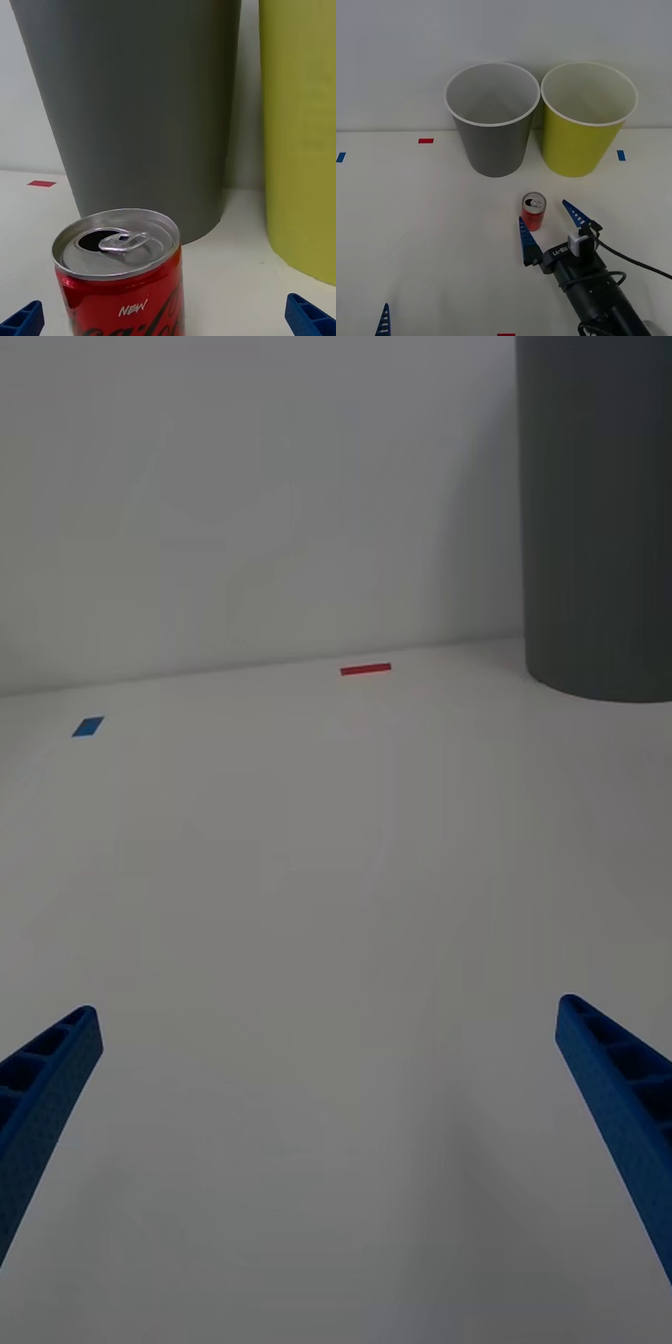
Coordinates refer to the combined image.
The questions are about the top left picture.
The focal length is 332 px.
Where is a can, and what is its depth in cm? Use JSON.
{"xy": [123, 325], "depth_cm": 12.2}
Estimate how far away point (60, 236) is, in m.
0.142
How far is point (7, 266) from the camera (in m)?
0.309
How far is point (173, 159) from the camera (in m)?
0.273
